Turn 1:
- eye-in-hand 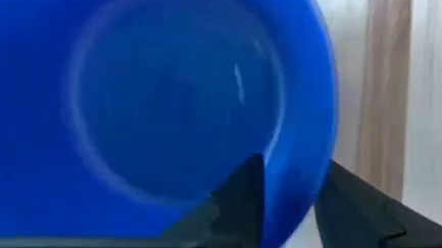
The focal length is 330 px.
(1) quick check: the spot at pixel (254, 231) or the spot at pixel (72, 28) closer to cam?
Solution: the spot at pixel (254, 231)
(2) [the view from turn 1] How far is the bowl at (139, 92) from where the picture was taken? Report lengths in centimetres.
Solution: 13.9 cm
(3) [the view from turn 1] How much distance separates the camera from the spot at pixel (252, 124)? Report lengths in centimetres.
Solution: 13.0 cm
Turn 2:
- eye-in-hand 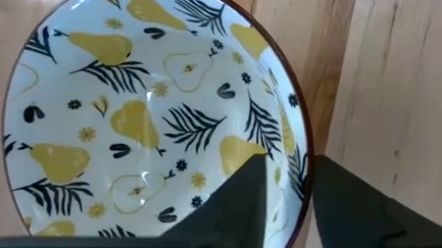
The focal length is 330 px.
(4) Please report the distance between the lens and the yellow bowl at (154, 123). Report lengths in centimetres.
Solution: 14.9 cm
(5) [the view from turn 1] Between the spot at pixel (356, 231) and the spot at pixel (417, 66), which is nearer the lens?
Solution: the spot at pixel (356, 231)
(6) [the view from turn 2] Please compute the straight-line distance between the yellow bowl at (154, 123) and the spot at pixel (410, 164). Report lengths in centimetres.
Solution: 11.2 cm
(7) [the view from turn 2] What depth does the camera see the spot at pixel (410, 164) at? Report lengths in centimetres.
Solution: 13.2 cm
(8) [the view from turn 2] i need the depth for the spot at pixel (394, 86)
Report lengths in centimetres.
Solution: 13.2 cm
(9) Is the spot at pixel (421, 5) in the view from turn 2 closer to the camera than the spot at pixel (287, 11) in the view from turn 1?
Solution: no
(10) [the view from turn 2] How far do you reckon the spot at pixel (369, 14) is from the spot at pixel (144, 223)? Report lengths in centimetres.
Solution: 13.0 cm
